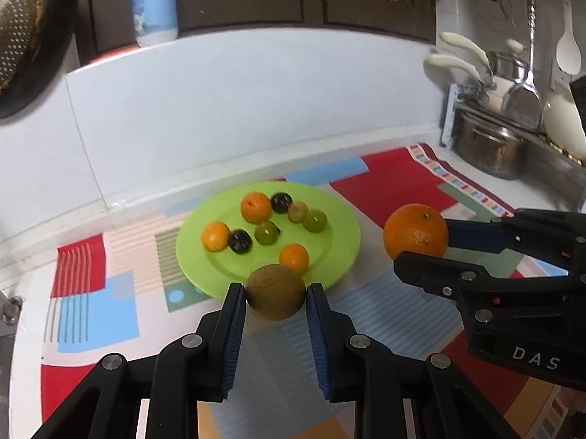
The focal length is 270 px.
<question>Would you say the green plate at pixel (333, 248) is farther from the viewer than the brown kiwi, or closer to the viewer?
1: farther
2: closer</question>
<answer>1</answer>
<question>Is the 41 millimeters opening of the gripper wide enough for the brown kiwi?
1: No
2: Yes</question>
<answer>2</answer>
